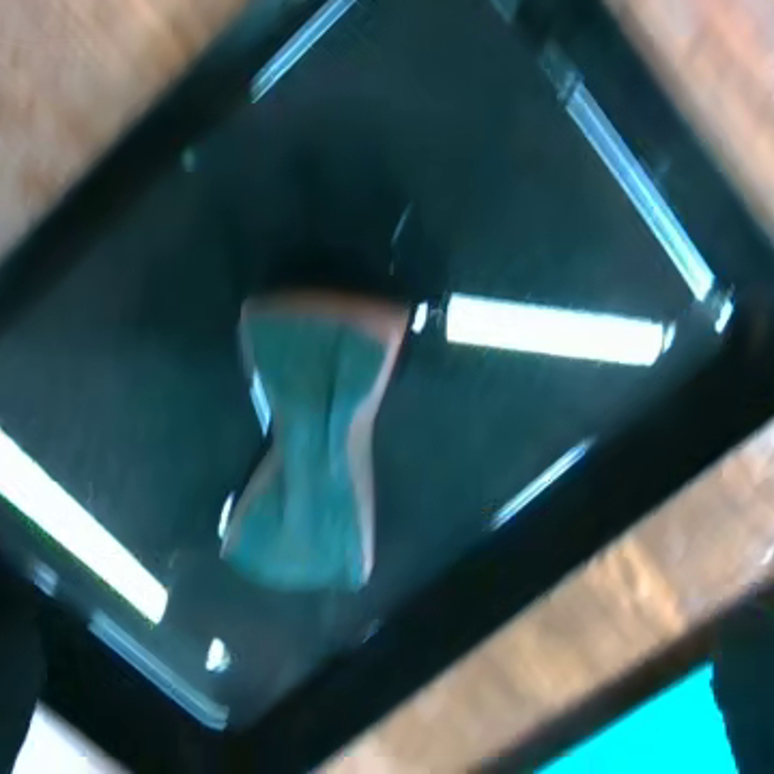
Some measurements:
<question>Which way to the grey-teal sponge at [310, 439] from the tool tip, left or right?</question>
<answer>left</answer>
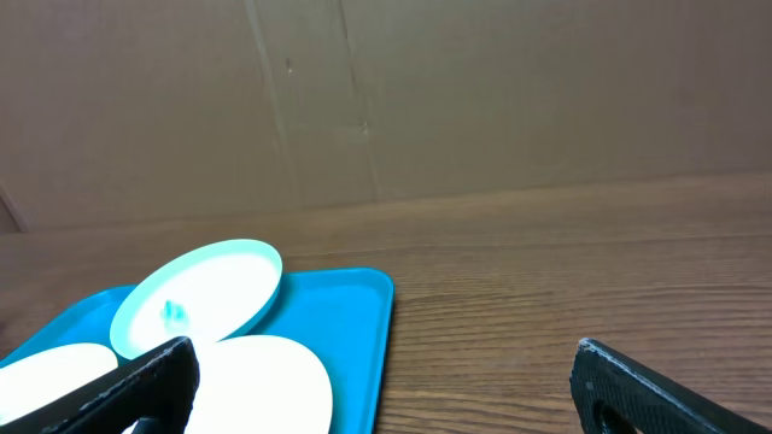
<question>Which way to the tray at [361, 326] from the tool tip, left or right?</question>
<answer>left</answer>
